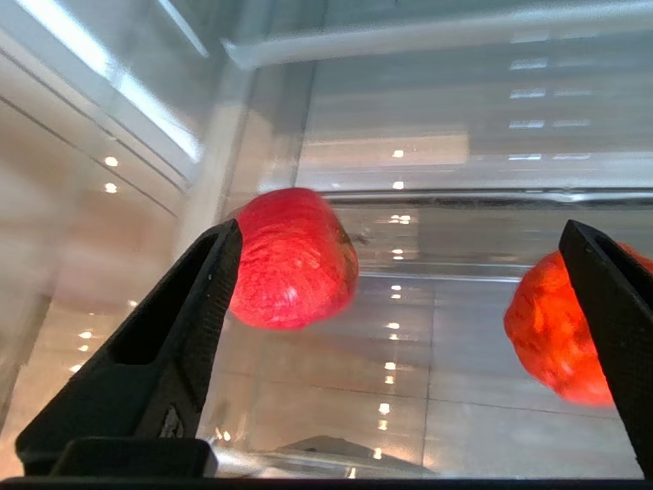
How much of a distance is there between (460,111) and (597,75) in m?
0.095

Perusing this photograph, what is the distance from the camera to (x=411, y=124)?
1.064 ft

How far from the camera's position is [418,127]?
32.3cm

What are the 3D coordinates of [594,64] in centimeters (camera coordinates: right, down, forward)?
(18.5, -12.5, 28.5)

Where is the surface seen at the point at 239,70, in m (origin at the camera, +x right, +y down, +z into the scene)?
(-0.063, -0.127, 0.326)

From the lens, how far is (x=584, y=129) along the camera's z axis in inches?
11.32

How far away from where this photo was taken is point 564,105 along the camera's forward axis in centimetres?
29.2

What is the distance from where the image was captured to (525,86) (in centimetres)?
30.0

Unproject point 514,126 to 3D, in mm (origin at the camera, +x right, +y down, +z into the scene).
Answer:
(135, -85, 302)

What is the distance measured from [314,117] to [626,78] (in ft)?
0.735

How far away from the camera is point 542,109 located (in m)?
0.297

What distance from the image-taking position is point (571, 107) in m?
0.290

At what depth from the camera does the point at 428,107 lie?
32.1 cm

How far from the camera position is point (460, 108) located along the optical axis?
31.4 cm
